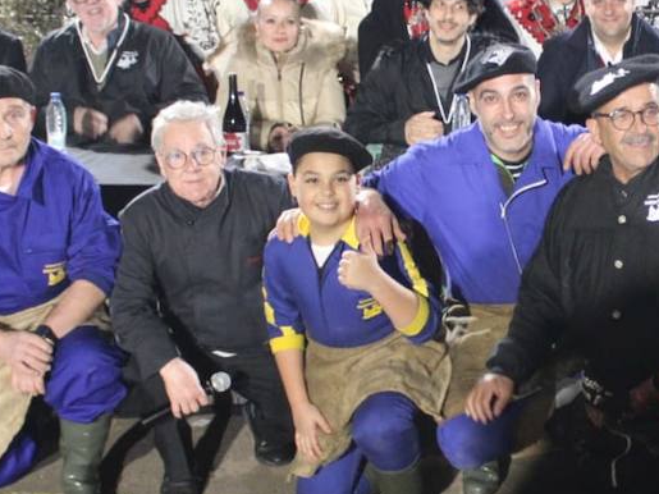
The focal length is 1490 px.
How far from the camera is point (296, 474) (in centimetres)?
468

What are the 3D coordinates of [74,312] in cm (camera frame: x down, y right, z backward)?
(21, -81, -495)

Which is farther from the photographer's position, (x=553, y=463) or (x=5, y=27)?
(x=5, y=27)

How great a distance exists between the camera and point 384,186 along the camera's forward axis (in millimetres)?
5037

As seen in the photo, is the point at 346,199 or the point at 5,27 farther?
the point at 5,27

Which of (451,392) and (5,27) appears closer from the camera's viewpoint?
(451,392)

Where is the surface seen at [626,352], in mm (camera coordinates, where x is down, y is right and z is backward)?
(322, 900, -4472)

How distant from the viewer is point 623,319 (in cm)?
445

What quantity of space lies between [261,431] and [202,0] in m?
3.48

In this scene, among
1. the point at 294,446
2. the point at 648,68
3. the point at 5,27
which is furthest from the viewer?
the point at 5,27

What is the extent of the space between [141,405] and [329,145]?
1413mm

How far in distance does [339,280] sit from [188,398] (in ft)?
1.94

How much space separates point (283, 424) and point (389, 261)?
2.70 feet

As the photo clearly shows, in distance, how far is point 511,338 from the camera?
4530mm

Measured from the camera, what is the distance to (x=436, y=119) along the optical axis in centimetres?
575

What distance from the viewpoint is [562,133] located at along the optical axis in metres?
4.99

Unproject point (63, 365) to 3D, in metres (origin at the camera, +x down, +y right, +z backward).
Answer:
(0.37, -0.83, -4.87)

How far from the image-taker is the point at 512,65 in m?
4.72

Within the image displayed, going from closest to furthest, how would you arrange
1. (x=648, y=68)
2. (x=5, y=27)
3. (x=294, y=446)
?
(x=648, y=68), (x=294, y=446), (x=5, y=27)

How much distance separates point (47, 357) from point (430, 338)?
1.20 m

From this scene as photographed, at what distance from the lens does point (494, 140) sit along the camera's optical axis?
191 inches

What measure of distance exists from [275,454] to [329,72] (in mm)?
2139

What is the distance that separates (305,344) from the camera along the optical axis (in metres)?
4.69
